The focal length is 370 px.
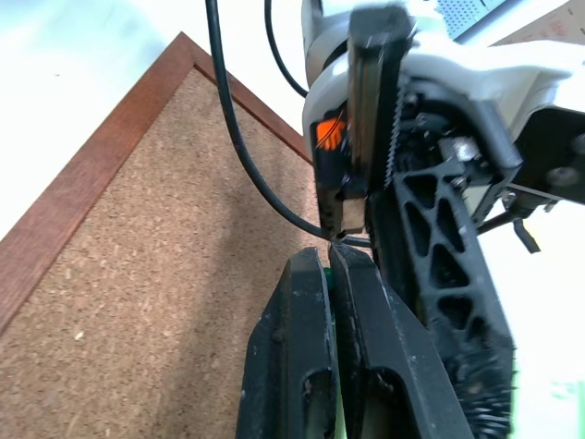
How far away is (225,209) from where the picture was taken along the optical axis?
19.1 cm

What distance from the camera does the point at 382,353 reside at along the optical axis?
0.195ft

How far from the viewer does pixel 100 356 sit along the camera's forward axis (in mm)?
124

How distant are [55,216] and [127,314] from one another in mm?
45

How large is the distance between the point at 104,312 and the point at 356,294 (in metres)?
0.10

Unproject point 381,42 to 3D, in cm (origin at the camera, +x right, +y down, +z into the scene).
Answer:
(1.9, -3.8, 7.7)

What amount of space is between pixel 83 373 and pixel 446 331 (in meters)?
0.11

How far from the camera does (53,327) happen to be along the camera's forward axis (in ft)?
0.39

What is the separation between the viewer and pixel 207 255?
172 mm

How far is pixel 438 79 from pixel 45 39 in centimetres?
17.7

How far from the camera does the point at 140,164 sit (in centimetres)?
16.5

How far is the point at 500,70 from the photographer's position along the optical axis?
0.365ft

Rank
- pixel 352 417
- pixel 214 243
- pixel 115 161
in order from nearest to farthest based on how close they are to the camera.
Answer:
pixel 352 417, pixel 115 161, pixel 214 243

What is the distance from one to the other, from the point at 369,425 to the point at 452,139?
8.5 cm

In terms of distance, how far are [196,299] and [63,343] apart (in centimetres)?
5.3

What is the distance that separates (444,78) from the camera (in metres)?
0.11

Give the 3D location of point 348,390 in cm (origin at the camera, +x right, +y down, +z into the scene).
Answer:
(1.0, 3.0, 6.4)

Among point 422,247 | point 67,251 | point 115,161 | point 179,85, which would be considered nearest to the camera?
point 422,247

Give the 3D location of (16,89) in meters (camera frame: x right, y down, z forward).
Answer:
(-0.117, -0.055, 0.151)

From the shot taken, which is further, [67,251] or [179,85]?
[179,85]

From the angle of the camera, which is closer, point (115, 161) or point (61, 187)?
point (61, 187)

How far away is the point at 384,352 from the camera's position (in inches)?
2.35

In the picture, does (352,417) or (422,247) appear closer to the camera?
(352,417)
